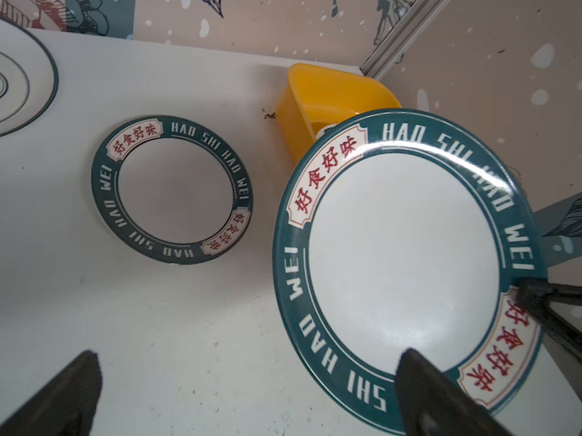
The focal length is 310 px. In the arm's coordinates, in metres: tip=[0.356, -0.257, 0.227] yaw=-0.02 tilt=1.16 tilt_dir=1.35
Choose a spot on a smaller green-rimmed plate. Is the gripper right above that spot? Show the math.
Smaller green-rimmed plate: pixel (171, 189)
Going straight down, the gripper lands at: (136, 412)
Offset right in the image ~ -0.002 m
Offset up in the image ~ 0.197 m
Image right, in the arm's axes = (cos(yaw), sin(yaw)) = (cos(-0.02), sin(-0.02)) = (1.000, -0.020)
Image up, in the arm's axes = (-sin(yaw), cos(yaw)) = (0.020, 1.000)
Move = offset right * image right + offset up * image up = -0.002 * (1.000, -0.020) + 0.197 * (0.020, 1.000) = (0.002, 0.197) m
New position = tip + move = (0.356, -0.257) + (0.002, 0.197) = (0.358, -0.060) m
Length of the move = sqrt(0.002**2 + 0.197**2) = 0.197 m
Lined up (within 0.02 m)? 0.197 >= 0.02, so no
